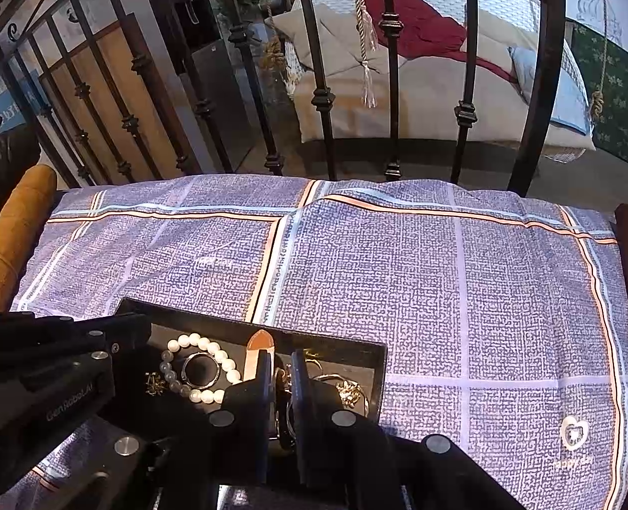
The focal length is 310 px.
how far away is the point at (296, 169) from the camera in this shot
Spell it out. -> One hundred twenty centimetres.
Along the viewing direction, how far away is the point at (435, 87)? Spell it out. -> Eighty-one centimetres.
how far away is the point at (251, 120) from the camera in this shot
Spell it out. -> One hundred thirty-one centimetres.
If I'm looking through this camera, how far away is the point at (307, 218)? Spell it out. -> Twenty-seven centimetres.
